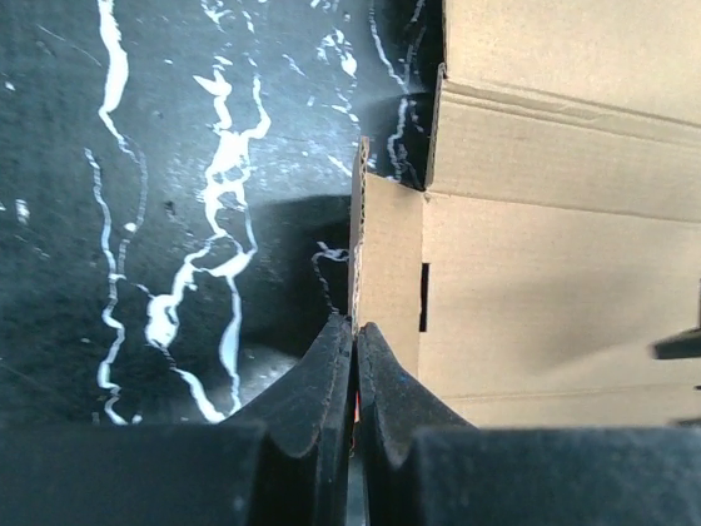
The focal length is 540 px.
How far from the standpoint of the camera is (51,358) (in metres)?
0.203

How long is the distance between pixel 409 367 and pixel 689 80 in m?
0.208

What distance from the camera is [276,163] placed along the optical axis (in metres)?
0.225

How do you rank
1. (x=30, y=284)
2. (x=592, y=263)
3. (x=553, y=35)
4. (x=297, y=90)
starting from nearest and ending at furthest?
(x=30, y=284) → (x=297, y=90) → (x=553, y=35) → (x=592, y=263)

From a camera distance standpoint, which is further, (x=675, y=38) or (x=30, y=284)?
(x=675, y=38)

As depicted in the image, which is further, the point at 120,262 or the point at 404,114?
the point at 404,114

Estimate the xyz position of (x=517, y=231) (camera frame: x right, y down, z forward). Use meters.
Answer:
(0.079, -0.015, 0.255)

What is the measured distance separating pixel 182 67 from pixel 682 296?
0.277m

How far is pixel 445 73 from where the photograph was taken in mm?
230

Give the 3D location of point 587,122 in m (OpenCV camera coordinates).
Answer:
(0.114, -0.067, 0.256)

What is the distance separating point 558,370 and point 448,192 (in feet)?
0.353

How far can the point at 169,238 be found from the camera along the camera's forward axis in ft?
0.701

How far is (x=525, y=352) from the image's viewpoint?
0.854ft

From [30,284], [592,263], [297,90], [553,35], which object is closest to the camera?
[30,284]

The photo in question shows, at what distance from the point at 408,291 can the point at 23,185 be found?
0.155m

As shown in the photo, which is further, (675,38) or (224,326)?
(675,38)

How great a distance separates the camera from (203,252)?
0.217 m

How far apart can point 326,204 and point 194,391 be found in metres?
0.094

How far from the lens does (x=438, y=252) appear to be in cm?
24.4

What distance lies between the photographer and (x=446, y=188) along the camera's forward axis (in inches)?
9.51

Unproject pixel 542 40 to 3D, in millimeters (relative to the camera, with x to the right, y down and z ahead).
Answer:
(88, -102, 246)

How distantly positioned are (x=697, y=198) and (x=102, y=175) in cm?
29.2

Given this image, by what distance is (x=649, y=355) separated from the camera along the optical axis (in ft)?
0.940
